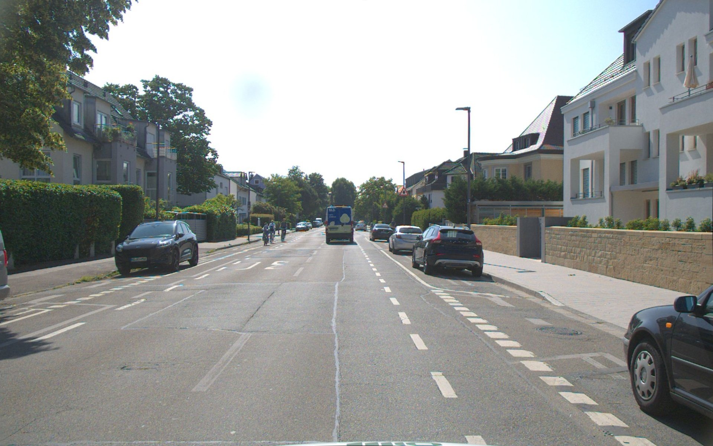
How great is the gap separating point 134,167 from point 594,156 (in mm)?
28720

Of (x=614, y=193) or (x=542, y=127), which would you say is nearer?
(x=614, y=193)

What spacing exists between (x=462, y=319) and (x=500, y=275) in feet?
26.5

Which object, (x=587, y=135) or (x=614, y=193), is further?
(x=587, y=135)

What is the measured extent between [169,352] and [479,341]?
3946 mm

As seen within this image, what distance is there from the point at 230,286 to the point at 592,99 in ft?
81.3

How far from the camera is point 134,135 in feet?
132

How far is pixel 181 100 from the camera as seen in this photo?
58.7m

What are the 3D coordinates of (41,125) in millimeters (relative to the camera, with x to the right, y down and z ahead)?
(-6830, -1913, 12782)

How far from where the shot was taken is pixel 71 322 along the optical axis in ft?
31.9

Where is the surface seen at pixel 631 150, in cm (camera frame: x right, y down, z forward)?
(1235, -301, 2748)

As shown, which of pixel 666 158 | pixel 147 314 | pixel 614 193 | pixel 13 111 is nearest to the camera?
pixel 147 314

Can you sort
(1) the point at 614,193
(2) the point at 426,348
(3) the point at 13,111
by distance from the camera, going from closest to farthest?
(2) the point at 426,348
(3) the point at 13,111
(1) the point at 614,193

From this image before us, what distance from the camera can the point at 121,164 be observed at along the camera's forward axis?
3784 cm

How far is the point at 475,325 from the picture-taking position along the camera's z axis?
362 inches

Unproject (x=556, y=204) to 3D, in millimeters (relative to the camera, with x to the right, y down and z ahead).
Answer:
(12100, -880, 37474)

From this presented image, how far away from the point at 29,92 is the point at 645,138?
24036mm

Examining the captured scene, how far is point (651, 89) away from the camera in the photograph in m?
26.1

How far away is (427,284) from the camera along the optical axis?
592 inches

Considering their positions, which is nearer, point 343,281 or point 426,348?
point 426,348

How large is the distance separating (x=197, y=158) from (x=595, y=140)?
40.4 meters

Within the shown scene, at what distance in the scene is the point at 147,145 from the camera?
47.3 meters

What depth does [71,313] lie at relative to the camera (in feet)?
35.2
